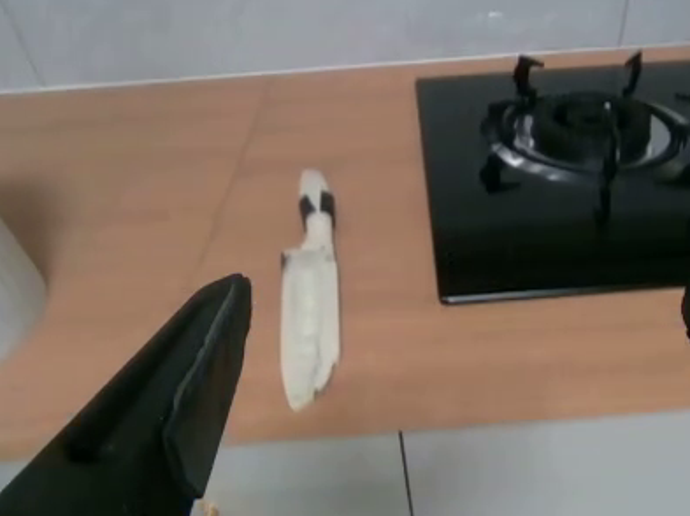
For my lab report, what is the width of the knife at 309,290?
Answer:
About 4.2 centimeters across.
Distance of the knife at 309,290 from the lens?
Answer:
Roughly 43.4 centimeters from the viewpoint.
